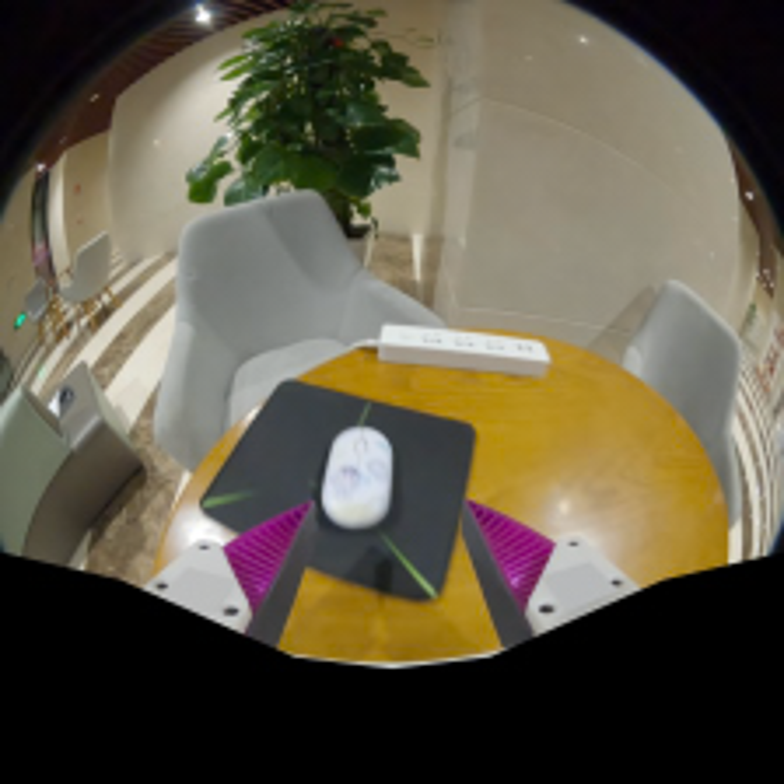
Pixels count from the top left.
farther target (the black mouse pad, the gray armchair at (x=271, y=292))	The gray armchair
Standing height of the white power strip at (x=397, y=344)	1.1 inches
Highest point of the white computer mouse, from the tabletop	1.2 inches
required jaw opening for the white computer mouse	2.3 inches
